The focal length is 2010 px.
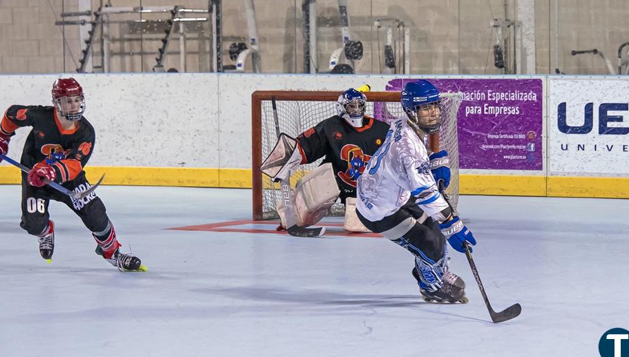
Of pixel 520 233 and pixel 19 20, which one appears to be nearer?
pixel 520 233

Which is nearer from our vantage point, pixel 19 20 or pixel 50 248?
pixel 50 248

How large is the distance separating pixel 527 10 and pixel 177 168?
4.24m

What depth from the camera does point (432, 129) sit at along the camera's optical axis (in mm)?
9049

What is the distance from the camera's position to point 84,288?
1061 cm

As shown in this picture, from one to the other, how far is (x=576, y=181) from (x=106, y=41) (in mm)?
7553

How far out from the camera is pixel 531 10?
20.8 m

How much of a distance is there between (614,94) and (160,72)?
5.63 m

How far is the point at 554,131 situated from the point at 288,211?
5175 mm

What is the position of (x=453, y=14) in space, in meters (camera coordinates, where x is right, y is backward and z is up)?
(1.50, -21.79, 1.78)

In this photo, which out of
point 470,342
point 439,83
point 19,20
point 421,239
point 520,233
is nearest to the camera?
point 470,342

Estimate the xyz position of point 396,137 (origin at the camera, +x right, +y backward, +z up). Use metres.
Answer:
(0.37, -9.02, 0.18)

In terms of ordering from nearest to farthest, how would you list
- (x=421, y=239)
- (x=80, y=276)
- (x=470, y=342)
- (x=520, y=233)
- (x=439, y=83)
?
(x=470, y=342)
(x=421, y=239)
(x=80, y=276)
(x=520, y=233)
(x=439, y=83)

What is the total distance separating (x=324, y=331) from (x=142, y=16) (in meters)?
16.9

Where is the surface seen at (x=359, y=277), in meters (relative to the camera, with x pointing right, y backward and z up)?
(0.25, -11.19, -0.55)

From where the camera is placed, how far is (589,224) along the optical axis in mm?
15560

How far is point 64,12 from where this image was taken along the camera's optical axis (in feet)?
81.6

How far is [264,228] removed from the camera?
1561 centimetres

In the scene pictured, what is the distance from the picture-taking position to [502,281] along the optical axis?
1076 cm

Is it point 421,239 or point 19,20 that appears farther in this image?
point 19,20

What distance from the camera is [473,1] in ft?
70.8

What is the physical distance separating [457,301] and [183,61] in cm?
1427

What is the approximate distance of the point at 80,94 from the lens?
36.9 ft
